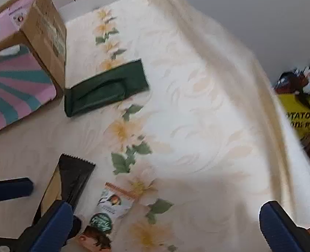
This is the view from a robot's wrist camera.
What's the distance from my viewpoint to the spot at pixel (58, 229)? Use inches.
Maybe 3.5 in.

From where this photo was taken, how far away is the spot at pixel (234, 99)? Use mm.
195 mm.

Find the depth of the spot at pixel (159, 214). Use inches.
Close to 6.3 in.

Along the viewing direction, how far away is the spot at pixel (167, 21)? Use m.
Around 0.287 m.

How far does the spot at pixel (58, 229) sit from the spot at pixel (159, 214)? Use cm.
Just about 8.8 cm.

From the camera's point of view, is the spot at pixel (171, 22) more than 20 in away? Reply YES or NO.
NO.

